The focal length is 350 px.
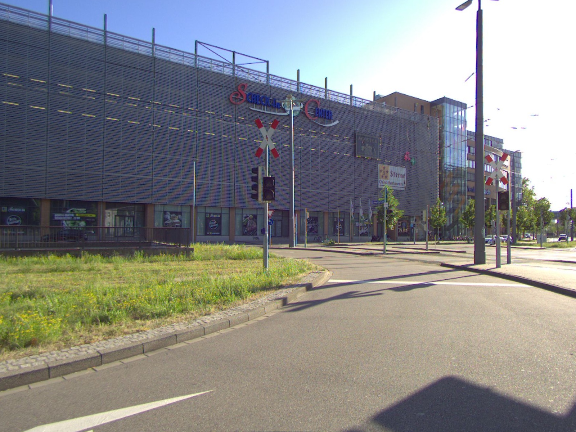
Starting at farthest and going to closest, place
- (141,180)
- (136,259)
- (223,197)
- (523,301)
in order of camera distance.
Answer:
(223,197), (141,180), (136,259), (523,301)

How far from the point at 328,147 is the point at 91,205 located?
39.6m

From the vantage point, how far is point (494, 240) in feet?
160

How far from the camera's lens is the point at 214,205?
4749 centimetres

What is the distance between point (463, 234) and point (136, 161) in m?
65.7

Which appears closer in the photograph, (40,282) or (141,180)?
(40,282)

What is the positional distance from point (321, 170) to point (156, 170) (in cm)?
2518

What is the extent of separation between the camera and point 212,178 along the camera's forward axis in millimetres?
46695

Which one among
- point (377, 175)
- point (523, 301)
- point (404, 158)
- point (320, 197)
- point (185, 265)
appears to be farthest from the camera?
point (404, 158)

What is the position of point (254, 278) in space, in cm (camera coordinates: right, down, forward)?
(-89, 160, 952)

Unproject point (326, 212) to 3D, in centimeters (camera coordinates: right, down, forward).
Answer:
(621, -59, 5719)

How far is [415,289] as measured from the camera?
8.88 metres

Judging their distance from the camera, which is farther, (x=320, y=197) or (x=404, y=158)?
(x=404, y=158)

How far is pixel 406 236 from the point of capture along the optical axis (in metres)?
65.6

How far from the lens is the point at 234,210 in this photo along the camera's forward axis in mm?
48837

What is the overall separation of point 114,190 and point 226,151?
15.0 meters

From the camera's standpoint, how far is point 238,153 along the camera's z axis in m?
48.6

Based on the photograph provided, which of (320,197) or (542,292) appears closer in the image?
(542,292)

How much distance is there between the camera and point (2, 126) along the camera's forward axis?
35407mm

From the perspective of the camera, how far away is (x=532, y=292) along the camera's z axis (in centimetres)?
845

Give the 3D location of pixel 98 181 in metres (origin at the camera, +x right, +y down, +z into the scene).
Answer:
(-21.36, -3.78, 39.65)

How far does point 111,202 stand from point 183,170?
9303 mm

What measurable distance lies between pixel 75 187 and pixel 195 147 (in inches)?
567
